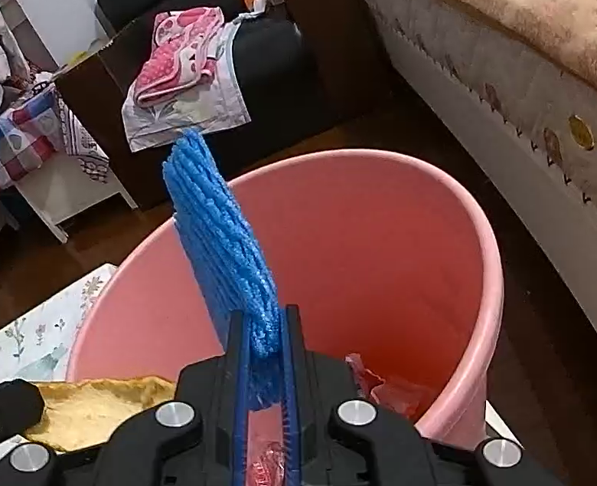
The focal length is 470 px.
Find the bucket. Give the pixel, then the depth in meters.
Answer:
(357,249), 0.310 meters

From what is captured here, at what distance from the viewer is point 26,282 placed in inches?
62.86

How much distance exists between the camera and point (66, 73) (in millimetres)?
1213

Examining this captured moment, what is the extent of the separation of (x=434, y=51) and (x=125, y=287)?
2.373 ft

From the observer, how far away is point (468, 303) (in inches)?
10.05

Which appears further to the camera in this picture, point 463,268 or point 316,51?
point 316,51

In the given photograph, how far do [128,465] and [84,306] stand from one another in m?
0.290

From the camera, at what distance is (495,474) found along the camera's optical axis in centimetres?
6.5

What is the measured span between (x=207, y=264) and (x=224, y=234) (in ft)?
0.033

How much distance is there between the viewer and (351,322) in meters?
0.356

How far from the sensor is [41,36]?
166.9cm

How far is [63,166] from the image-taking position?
145.8 centimetres

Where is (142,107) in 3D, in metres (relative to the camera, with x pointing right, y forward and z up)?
(-0.440, 1.248, 0.380)

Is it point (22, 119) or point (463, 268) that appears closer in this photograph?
point (463, 268)

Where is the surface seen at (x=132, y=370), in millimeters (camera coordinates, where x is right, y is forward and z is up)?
(-96, 260, -77)

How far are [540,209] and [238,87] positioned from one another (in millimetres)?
894

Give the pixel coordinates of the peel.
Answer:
[99,409]

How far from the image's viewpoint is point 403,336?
13.48 inches

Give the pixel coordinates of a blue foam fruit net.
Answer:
(222, 249)

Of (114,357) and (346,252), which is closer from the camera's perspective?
(114,357)
